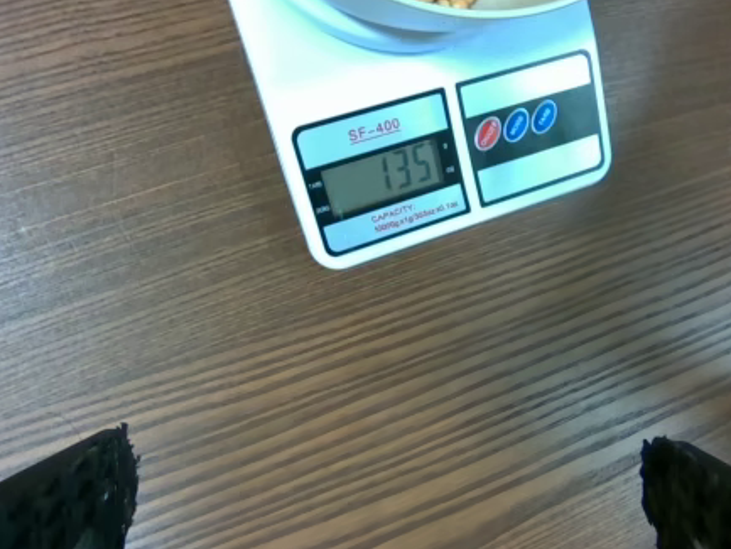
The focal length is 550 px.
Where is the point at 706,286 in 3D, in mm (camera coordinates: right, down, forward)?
(192, 7, 295)

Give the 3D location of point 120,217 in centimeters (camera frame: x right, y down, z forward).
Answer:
(-10.0, -2.4, 23.1)

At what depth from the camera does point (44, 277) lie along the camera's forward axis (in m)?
0.23

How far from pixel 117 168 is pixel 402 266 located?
12.8 cm

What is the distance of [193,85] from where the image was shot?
0.23 m

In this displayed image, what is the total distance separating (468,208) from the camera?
245 millimetres

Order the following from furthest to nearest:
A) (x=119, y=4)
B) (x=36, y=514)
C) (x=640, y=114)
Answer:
(x=640, y=114), (x=119, y=4), (x=36, y=514)

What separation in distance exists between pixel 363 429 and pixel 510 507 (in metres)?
0.09

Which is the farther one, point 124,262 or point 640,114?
point 640,114

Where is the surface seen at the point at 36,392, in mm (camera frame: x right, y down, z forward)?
(-135, 48, 233)

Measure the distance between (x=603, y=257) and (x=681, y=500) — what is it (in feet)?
0.70

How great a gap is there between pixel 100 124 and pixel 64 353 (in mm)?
95

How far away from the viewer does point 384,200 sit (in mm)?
235

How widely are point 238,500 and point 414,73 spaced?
20.5 centimetres

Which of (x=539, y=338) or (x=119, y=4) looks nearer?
(x=119, y=4)

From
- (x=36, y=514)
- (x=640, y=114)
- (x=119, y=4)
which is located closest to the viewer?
(x=36, y=514)

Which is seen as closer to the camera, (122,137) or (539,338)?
(122,137)

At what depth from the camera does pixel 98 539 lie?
3.47 inches

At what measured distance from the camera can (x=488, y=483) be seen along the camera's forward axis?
28.1 cm

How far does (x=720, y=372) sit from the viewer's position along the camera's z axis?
11.96 inches

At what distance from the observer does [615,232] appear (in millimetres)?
279

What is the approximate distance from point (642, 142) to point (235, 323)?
22.3 cm

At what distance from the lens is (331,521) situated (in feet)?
0.87
